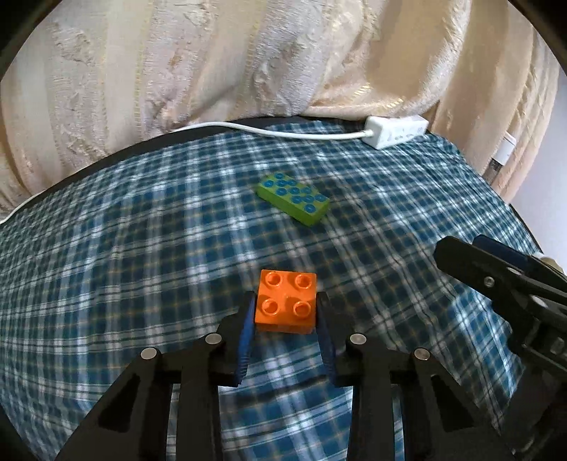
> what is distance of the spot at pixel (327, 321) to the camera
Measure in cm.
9.3 cm
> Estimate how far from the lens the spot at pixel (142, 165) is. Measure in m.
0.233 m
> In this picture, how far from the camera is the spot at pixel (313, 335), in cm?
12.8 cm
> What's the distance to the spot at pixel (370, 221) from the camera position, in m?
0.190 m
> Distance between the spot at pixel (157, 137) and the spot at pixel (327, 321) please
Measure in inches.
13.6 in
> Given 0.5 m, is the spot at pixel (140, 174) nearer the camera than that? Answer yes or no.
Yes
